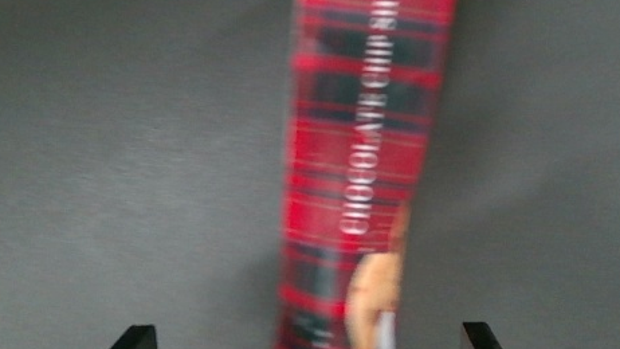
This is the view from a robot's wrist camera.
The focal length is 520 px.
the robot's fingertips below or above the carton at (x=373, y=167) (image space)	below
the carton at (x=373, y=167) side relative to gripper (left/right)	right
